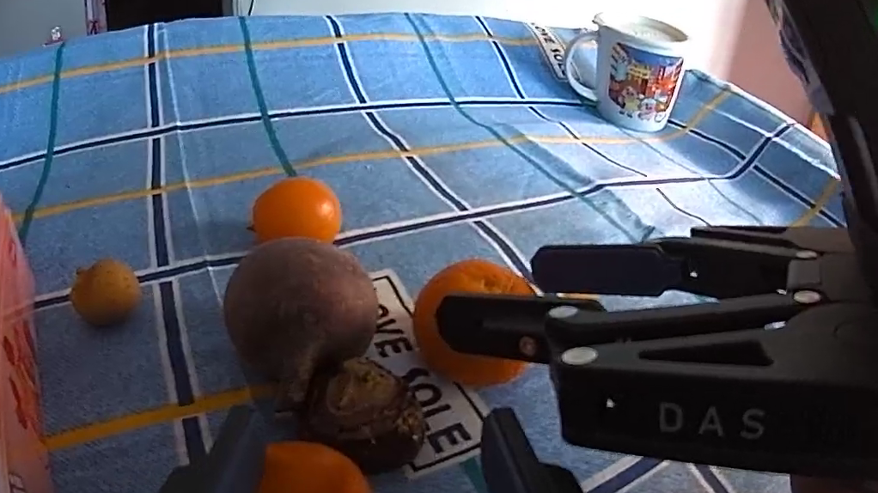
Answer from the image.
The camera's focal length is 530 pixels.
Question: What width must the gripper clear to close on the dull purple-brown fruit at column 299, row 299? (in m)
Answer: 0.047 m

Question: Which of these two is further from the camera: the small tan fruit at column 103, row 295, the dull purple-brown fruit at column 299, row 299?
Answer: the small tan fruit

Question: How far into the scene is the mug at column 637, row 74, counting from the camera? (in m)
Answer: 0.396 m

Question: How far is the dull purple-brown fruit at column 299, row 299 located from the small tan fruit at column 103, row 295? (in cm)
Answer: 8.5 cm

